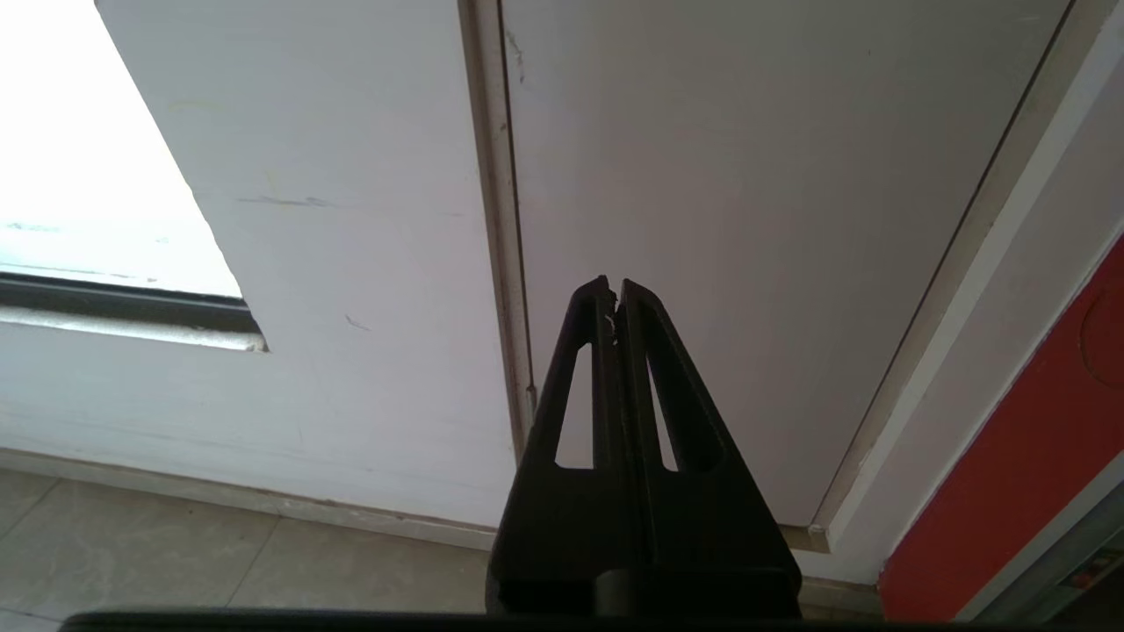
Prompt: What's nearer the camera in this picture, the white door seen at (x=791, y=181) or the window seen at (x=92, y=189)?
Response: white door

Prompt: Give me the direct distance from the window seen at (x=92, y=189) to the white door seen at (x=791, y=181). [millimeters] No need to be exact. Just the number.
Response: 1001

